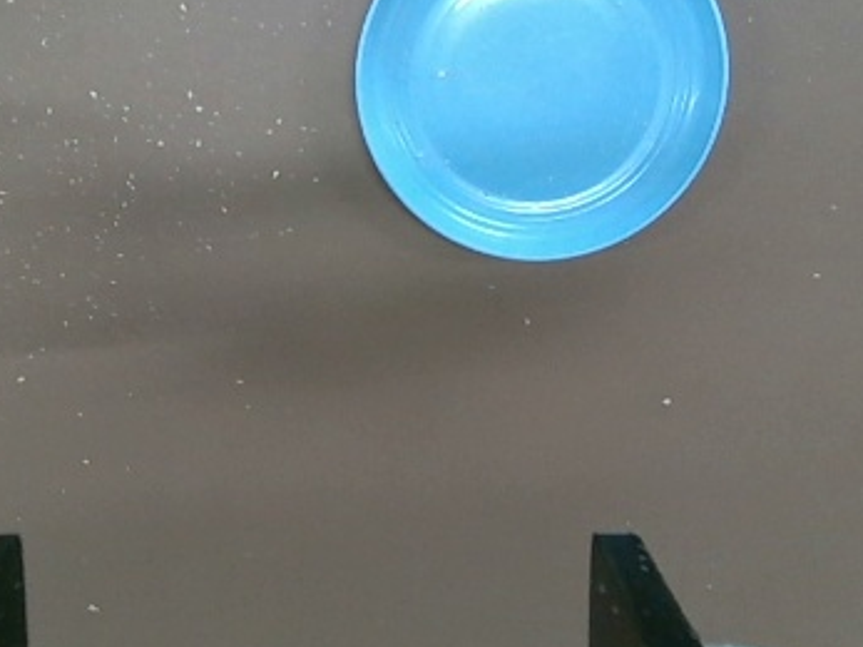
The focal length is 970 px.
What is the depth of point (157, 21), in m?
0.532
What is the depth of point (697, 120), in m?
0.523
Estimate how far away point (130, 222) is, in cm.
55.6
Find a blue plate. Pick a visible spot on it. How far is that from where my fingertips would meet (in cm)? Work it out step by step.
Where the fingertips would meet: pixel (311, 556), depth ≈ 16.4 cm
Blue plate: pixel (543, 55), depth ≈ 52.9 cm
Ahead = object depth - fingertip depth = 52.9 - 16.4 = 36.5 cm
Right of the fingertips ≈ 10.4 cm
Down from the fingertips ≈ -13.7 cm
Straight-line distance = √(ahead² + right² + down²) = √(36.5² + 10.4² + (-13.7)²) = 40.3 cm
